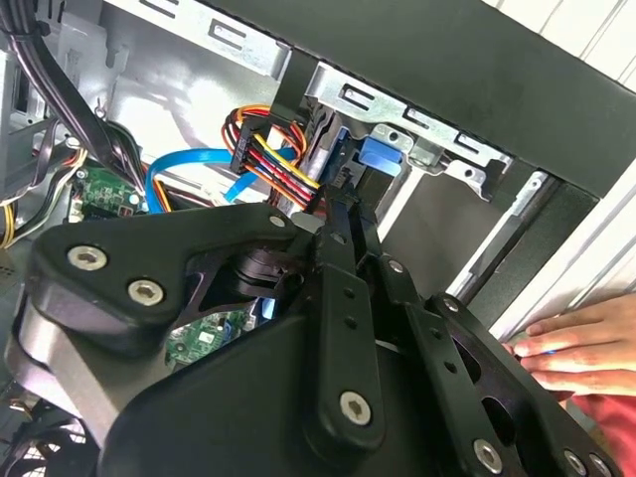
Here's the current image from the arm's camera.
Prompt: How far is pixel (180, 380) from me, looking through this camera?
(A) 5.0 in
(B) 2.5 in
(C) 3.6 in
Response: B

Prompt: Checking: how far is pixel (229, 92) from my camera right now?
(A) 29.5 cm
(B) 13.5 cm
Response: A

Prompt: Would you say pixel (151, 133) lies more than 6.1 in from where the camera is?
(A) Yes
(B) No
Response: A

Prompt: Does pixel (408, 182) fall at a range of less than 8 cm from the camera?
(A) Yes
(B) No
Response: B

